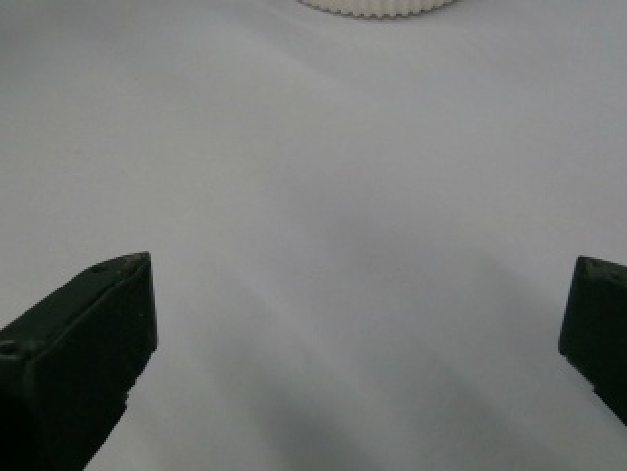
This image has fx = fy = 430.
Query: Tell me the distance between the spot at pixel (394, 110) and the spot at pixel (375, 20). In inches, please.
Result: 3.3 inches
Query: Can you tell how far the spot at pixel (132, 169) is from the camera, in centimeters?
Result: 18.8 centimeters
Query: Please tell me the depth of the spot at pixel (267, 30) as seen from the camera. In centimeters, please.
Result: 25.0 centimeters
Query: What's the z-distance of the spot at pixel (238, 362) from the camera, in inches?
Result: 5.1 inches
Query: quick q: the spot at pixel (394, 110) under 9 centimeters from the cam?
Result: No
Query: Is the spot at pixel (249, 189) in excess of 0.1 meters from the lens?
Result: Yes
